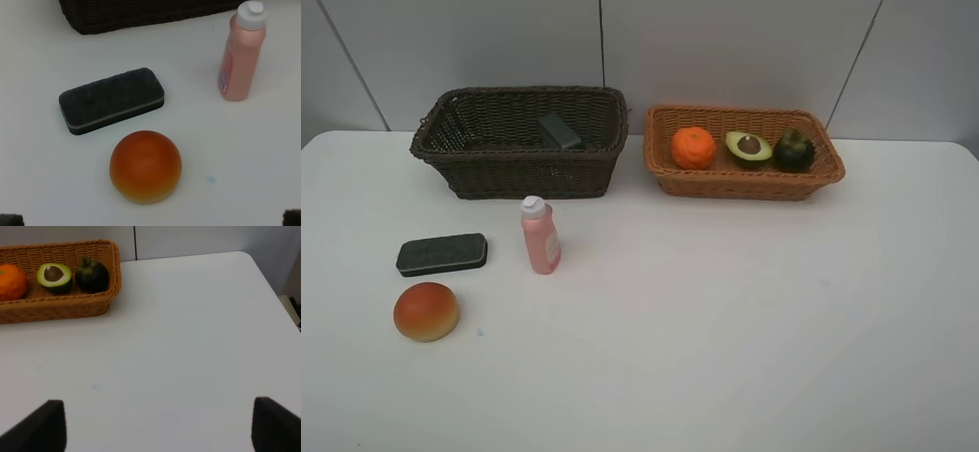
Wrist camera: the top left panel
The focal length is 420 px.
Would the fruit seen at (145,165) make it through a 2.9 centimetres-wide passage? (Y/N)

N

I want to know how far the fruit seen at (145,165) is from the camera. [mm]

377 millimetres

